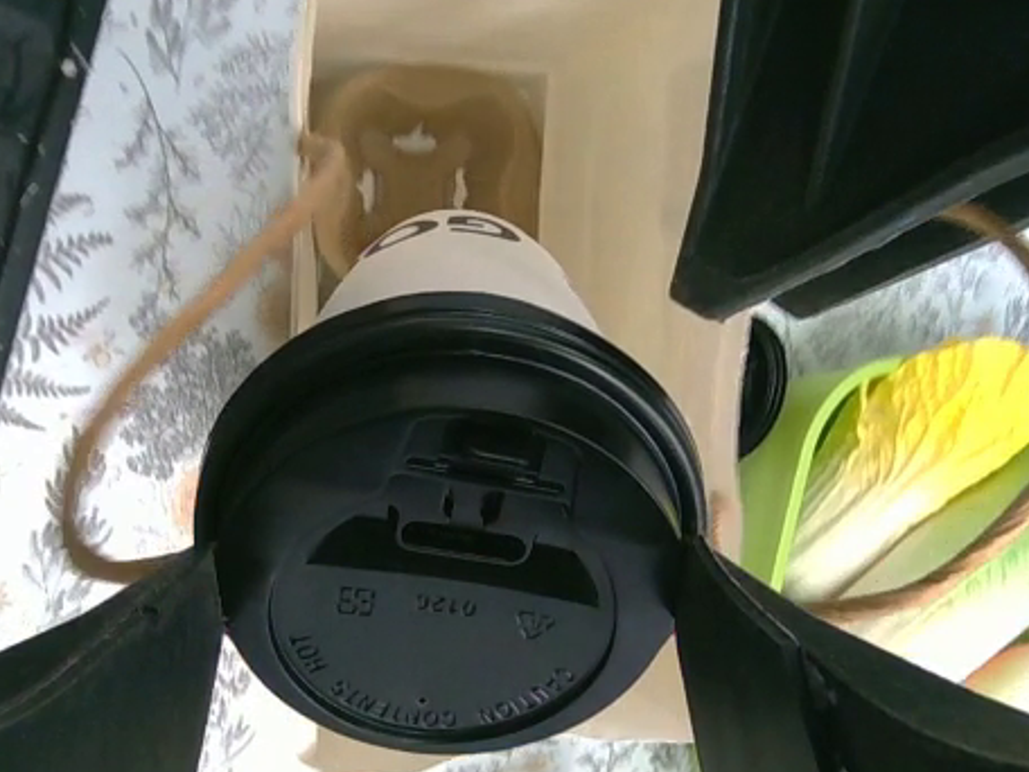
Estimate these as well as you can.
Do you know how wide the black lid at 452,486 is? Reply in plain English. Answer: About 7.7 centimetres across.
